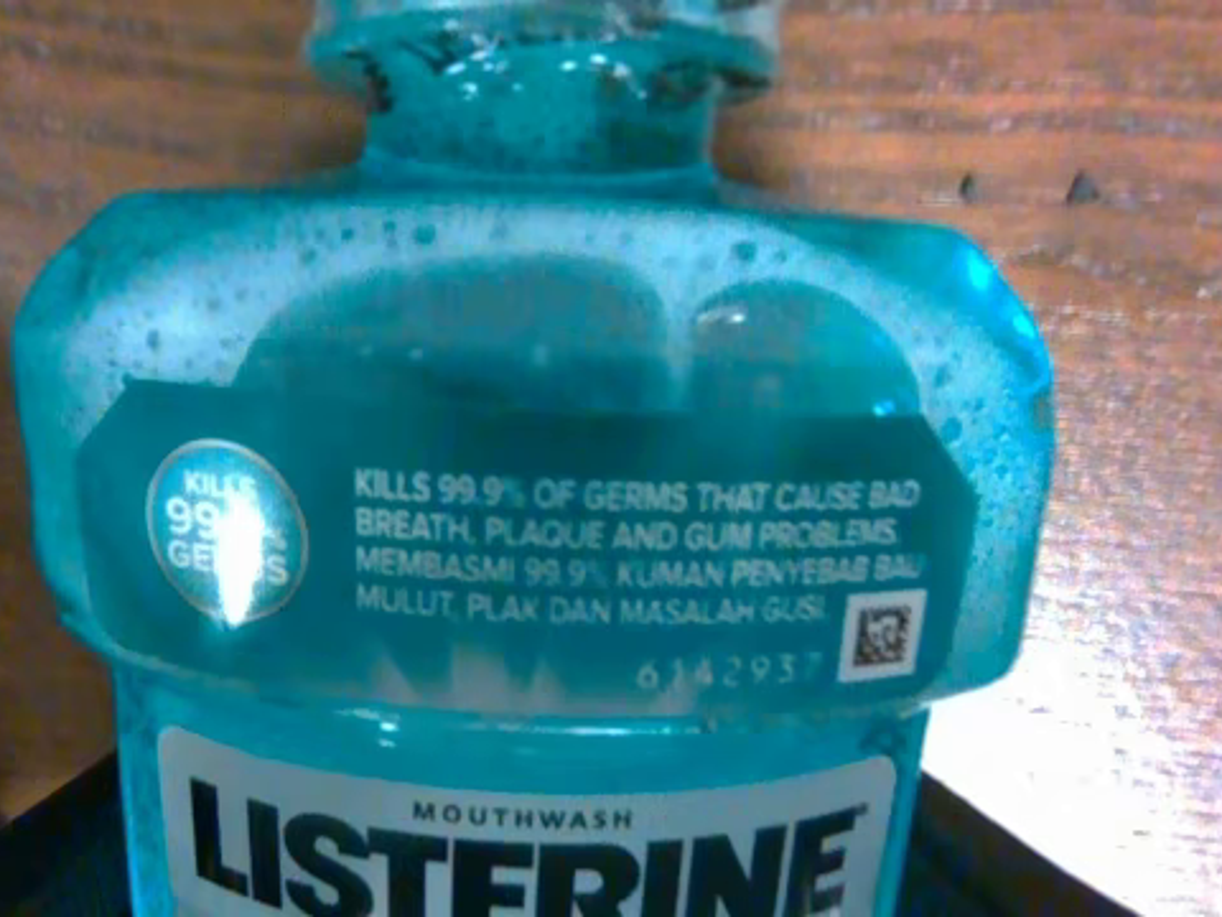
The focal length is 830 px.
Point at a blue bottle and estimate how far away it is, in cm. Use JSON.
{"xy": [540, 441], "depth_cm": 5.0}
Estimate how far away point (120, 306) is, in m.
0.05
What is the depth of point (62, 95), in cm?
8.1
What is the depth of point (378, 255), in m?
0.05
